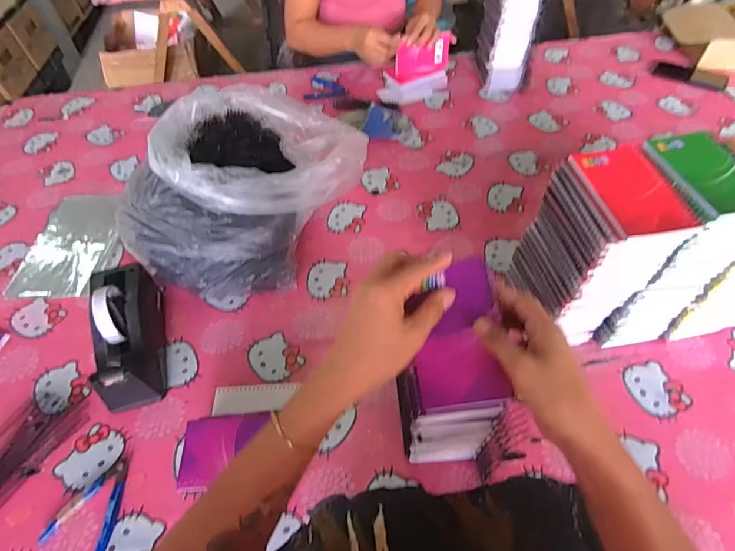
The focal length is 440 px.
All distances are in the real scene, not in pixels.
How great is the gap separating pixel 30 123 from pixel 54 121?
6.4 centimetres

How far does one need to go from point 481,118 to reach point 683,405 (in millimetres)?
737

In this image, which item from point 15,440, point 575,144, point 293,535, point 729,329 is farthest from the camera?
point 575,144

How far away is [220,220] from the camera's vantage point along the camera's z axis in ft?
2.26

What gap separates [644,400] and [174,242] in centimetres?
74.0

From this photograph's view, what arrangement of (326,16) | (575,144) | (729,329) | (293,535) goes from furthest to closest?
(326,16) → (575,144) → (729,329) → (293,535)

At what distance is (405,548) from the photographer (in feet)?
1.74

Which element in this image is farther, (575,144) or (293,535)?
(575,144)

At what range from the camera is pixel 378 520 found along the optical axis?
55.0cm

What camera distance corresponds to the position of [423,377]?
0.40 metres

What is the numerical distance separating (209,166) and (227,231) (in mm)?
101

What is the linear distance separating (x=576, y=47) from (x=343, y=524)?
137.2 centimetres

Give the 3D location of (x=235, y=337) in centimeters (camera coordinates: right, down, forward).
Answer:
(-21.5, 10.2, 71.9)

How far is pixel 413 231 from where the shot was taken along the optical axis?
2.769 feet

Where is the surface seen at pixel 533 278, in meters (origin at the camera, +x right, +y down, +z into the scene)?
(0.237, 0.004, 0.629)

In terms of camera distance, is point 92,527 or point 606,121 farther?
point 606,121

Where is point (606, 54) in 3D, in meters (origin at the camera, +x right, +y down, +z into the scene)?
(0.680, -0.628, 1.247)

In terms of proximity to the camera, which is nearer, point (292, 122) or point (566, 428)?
point (566, 428)

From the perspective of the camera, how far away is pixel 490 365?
0.39m

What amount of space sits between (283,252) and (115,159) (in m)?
0.60

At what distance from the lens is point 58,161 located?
3.433 feet

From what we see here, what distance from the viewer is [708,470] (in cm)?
57.6

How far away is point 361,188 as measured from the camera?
3.047 feet
